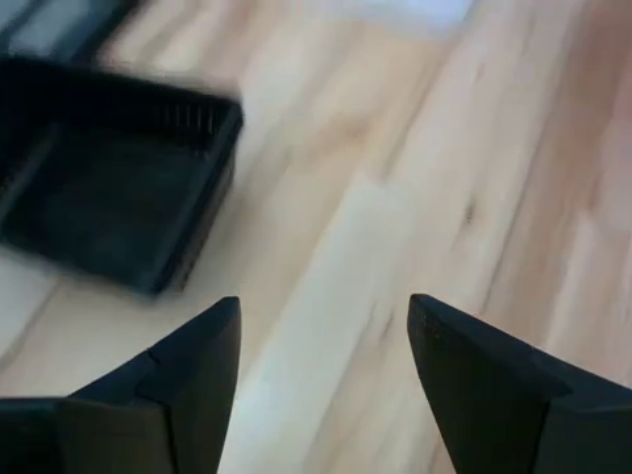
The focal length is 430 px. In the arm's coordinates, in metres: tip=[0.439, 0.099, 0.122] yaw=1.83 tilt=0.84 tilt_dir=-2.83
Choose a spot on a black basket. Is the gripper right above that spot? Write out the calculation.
Black basket: pixel (74, 165)
Spot straight below the gripper: (319, 391)
Offset right in the picture ≈ -0.159 m
Offset up in the picture ≈ 0.143 m
Picture right, in the arm's axes = (cos(yaw), sin(yaw)) = (cos(1.83), sin(1.83)) = (-0.256, 0.967)
Picture up, in the arm's axes = (-sin(yaw), cos(yaw)) = (-0.967, -0.256)
Move = offset right × picture right + offset up × picture up = -0.159 × (-0.256, 0.967) + 0.143 × (-0.967, -0.256) = (-0.098, -0.190) m
New position = tip + move = (0.439, 0.099) + (-0.098, -0.190) = (0.341, -0.091) m
Length of the move = √((-0.098)² + (-0.190)²) = 0.214 m
Lined up (within 0.02 m)? 0.214 ≥ 0.02, so no
